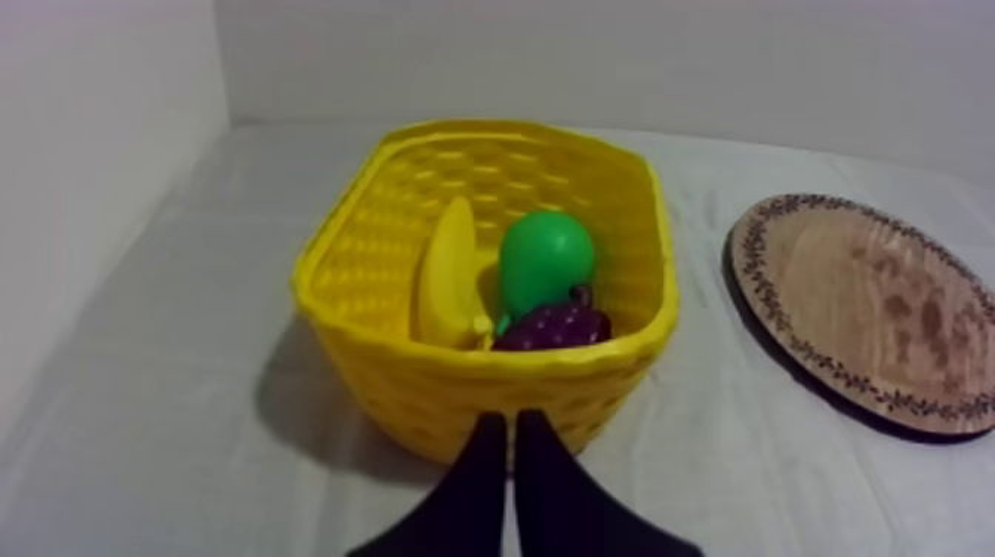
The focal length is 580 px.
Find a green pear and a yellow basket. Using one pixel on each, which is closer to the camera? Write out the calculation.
Green pear: pixel (548, 259), depth ≈ 36.5 cm
Yellow basket: pixel (444, 391), depth ≈ 23.3 cm
Depths: 23.3 < 36.5
Answer: yellow basket
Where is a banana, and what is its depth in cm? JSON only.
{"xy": [449, 277], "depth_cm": 35.5}
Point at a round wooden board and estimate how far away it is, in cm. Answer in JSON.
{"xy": [875, 308], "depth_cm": 40.0}
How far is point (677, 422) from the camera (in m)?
0.33
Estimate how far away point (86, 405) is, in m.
0.32
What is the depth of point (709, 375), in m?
0.36
